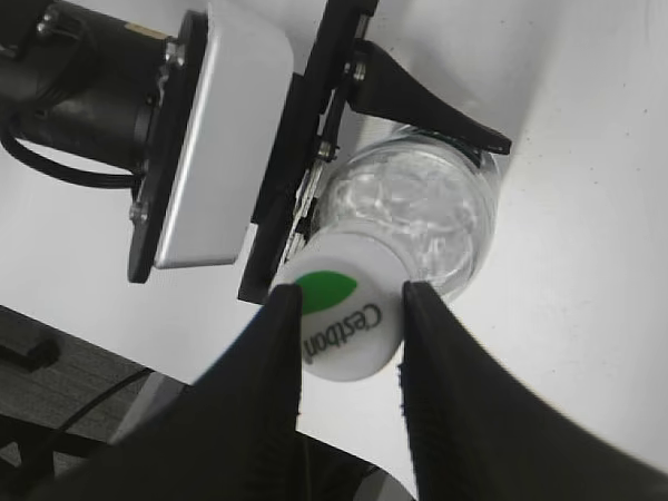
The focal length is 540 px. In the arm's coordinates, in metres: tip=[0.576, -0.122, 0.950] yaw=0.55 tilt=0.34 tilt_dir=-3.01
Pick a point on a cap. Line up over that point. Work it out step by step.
Cap: pixel (350, 275)
Where the gripper would land: (353, 327)
Error right in the picture ≈ 0.001 m
Error up in the picture ≈ 0.015 m
Picture right, in the arm's axes = (cos(yaw), sin(yaw)) = (cos(0.55), sin(0.55)) = (0.853, 0.523)
Picture up, in the arm's axes = (-sin(yaw), cos(yaw)) = (-0.523, 0.853)
Move = error right · picture right + error up · picture up = 0.001 · (0.853, 0.523) + 0.015 · (-0.523, 0.853) = (-0.007, 0.013) m
New position = tip + move = (0.576, -0.122) + (-0.007, 0.013) = (0.569, -0.109) m
Distance to move = √((-0.007)² + 0.013²) = 0.015 m
Lined up before the move (within 0.02 m)? 0.015 < 0.02, so yes
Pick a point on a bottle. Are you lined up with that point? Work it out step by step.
Bottle: pixel (404, 214)
Where the gripper would land: (353, 327)
Error right in the picture ≈ 0.003 m
Error up in the picture ≈ 0.015 m
Picture right, in the arm's axes = (cos(yaw), sin(yaw)) = (cos(0.55), sin(0.55)) = (0.853, 0.523)
Picture up, in the arm's axes = (-sin(yaw), cos(yaw)) = (-0.523, 0.853)
Move = error right · picture right + error up · picture up = 0.003 · (0.853, 0.523) + 0.015 · (-0.523, 0.853) = (-0.005, 0.014) m
New position = tip + move = (0.576, -0.122) + (-0.005, 0.014) = (0.571, -0.108) m
Distance to move = √((-0.005)² + 0.014²) = 0.015 m
Lined up (within 0.02 m)? 0.015 < 0.02, so yes
